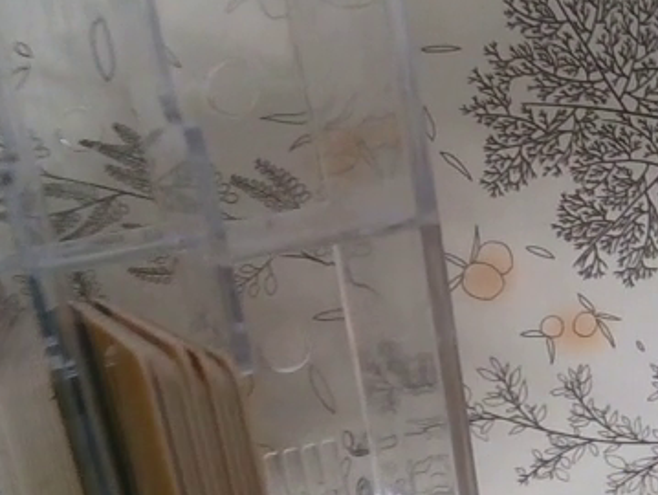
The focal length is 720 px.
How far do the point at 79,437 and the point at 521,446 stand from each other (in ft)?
0.399

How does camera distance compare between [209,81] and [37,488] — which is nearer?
[37,488]

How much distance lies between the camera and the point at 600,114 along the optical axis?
0.579 ft

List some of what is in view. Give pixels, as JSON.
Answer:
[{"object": "clear box", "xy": [296, 143]}]

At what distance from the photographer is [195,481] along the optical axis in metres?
0.088

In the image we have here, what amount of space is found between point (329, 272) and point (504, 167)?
0.162 ft

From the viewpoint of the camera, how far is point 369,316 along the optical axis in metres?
0.174

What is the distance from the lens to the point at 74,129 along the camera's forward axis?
16.0 cm

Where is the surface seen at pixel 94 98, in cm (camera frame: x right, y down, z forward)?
(-5.1, -3.2, 16.0)

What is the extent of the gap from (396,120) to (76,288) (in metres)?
0.084

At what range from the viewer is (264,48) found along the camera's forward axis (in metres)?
0.164

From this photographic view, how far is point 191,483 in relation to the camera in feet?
0.286

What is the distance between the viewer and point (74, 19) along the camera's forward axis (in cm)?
15.8

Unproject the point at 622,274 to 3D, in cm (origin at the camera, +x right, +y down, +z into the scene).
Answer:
(7.5, 0.7, 18.2)

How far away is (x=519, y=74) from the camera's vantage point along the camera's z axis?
0.173m

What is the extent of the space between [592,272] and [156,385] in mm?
129

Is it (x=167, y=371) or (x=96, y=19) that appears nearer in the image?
(x=167, y=371)

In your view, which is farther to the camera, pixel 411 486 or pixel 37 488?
pixel 411 486
